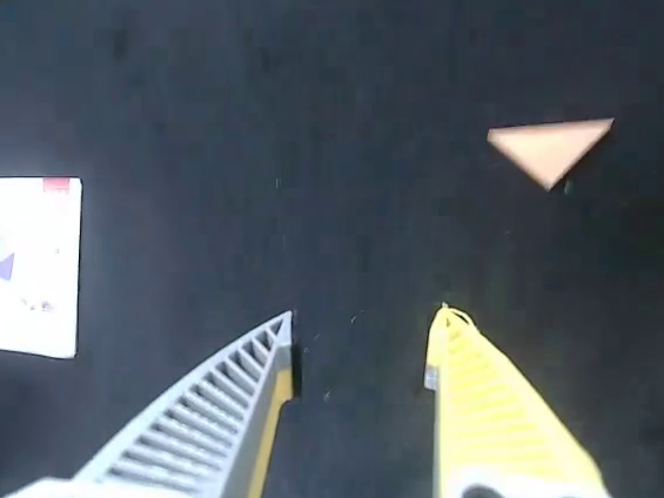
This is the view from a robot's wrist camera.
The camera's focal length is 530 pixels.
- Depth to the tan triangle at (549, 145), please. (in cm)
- 23.1 cm
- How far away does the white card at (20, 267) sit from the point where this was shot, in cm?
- 31.2 cm
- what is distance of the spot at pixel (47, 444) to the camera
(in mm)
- 308 mm
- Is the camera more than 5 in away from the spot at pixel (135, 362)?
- yes
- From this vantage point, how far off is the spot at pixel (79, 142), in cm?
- 30.2 cm
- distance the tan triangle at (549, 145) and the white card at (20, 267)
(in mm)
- 292 mm
